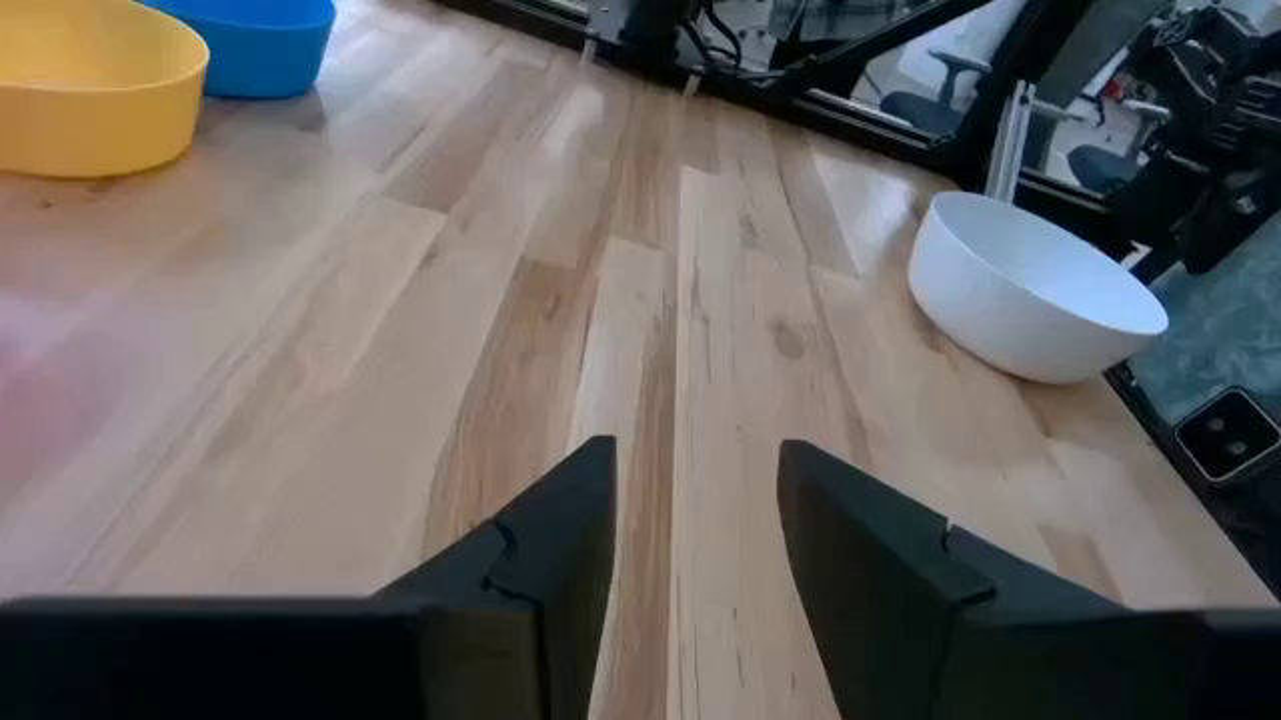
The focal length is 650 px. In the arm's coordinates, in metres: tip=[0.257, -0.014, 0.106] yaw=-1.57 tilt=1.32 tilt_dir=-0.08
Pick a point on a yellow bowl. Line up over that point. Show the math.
Yellow bowl: pixel (105, 61)
Going straight down, the gripper lands: below the picture
Offset right in the picture ≈ -0.280 m
Offset up in the picture ≈ 0.279 m
Picture right, in the arm's axes = (cos(yaw), sin(yaw)) = (cos(-1.57), sin(-1.57)) = (0.001, -1.000)
Picture up, in the arm's axes = (-sin(yaw), cos(yaw)) = (1.000, 0.001)
Move = offset right · picture right + offset up · picture up = -0.280 · (0.001, -1.000) + 0.279 · (1.000, 0.001) = (0.279, 0.280) m
Target = tip + move = (0.257, -0.014) + (0.279, 0.280) = (0.536, 0.266) m
Length of the move = √(0.279² + 0.280²) = 0.395 m
Lined up already (within 0.02 m)? 0.395 ≥ 0.02, so no
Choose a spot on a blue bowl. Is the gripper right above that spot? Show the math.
Blue bowl: pixel (265, 37)
Going straight down, the gripper lands: below the picture
Offset right in the picture ≈ -0.219 m
Offset up in the picture ≈ 0.315 m
Picture right, in the arm's axes = (cos(yaw), sin(yaw)) = (cos(-1.57), sin(-1.57)) = (0.001, -1.000)
Picture up, in the arm's axes = (-sin(yaw), cos(yaw)) = (1.000, 0.001)
Move = offset right · picture right + offset up · picture up = -0.219 · (0.001, -1.000) + 0.315 · (1.000, 0.001) = (0.315, 0.219) m
Target = tip + move = (0.257, -0.014) + (0.315, 0.219) = (0.572, 0.205) m
Length of the move = √(0.315² + 0.219²) = 0.384 m
Lined up (within 0.02 m)? 0.384 ≥ 0.02, so no
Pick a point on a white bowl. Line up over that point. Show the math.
White bowl: pixel (1029, 299)
Going straight down, the gripper lands: below the picture
Offset right in the picture ≈ 0.228 m
Offset up in the picture ≈ 0.245 m
Picture right, in the arm's axes = (cos(yaw), sin(yaw)) = (cos(-1.57), sin(-1.57)) = (0.001, -1.000)
Picture up, in the arm's axes = (-sin(yaw), cos(yaw)) = (1.000, 0.001)
Move = offset right · picture right + offset up · picture up = 0.228 · (0.001, -1.000) + 0.245 · (1.000, 0.001) = (0.245, -0.228) m
Target = tip + move = (0.257, -0.014) + (0.245, -0.228) = (0.502, -0.242) m
Length of the move = √(0.245² + (-0.228)²) = 0.335 m
Lined up already (within 0.02 m)? 0.335 ≥ 0.02, so no
